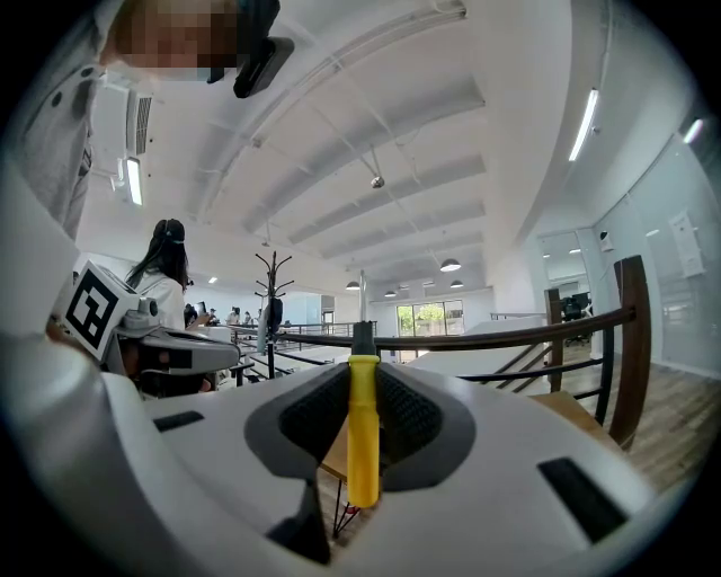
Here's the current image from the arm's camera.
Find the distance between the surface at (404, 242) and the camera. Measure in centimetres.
550.4 cm.
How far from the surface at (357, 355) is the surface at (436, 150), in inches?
142.2 in.
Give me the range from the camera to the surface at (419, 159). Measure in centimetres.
267.6 cm.
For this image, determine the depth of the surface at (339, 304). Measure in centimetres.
656.1 cm.
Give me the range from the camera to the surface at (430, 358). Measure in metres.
2.378 m.
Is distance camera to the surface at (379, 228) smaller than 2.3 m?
No.
